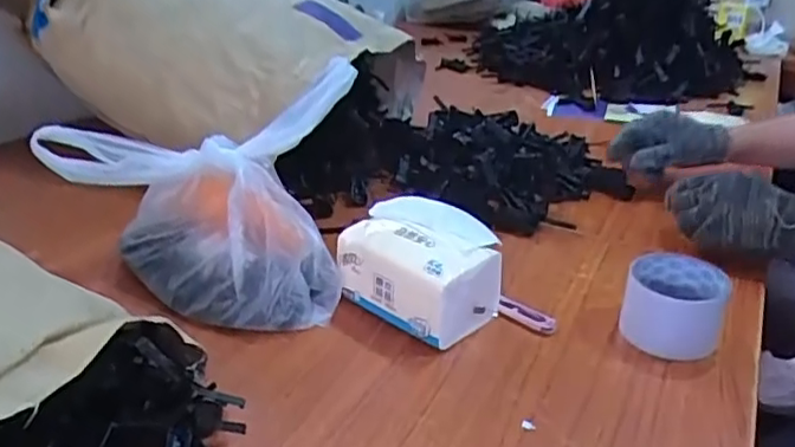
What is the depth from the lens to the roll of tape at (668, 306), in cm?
61.2
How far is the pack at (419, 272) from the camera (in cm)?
63.8
